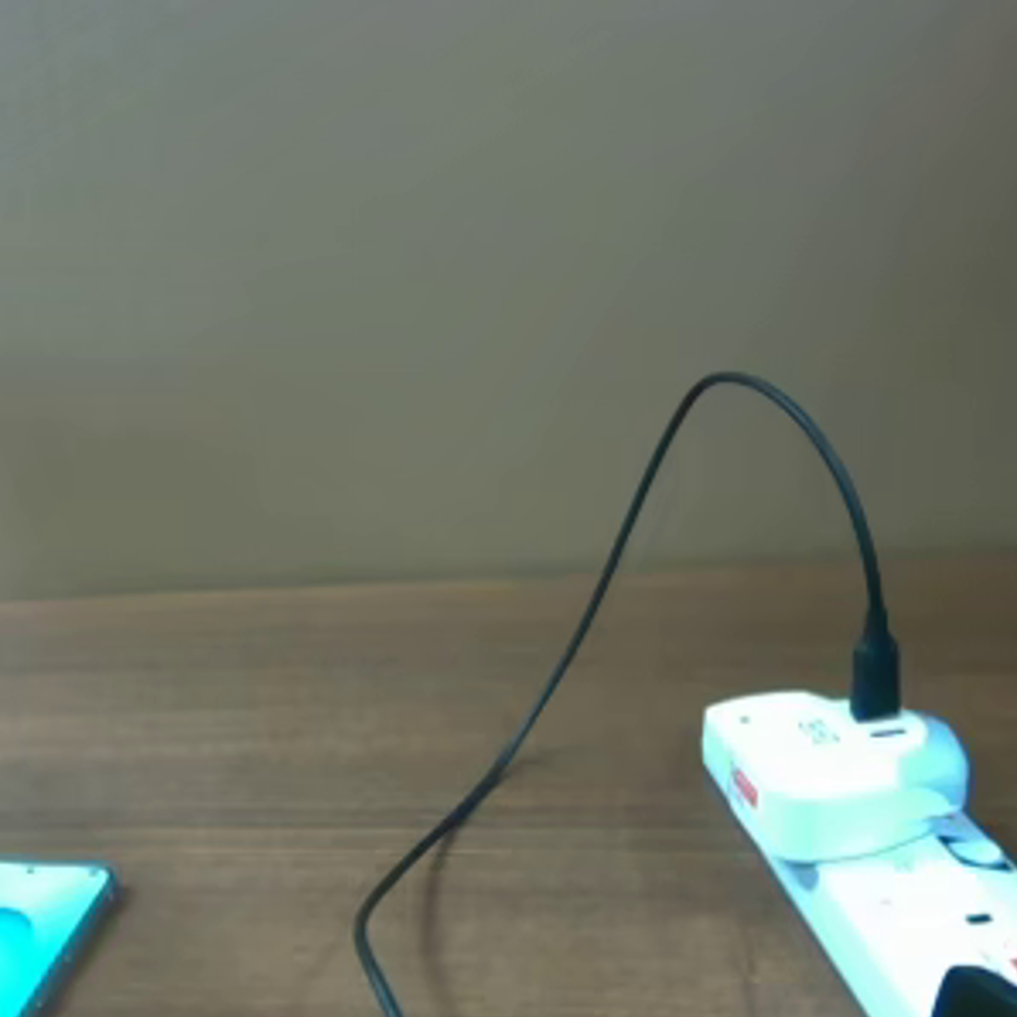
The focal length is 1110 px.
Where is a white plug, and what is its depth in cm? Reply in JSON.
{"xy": [837, 783], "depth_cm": 34.0}
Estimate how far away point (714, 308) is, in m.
0.570
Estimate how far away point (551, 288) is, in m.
0.572
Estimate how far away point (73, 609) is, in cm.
65.1
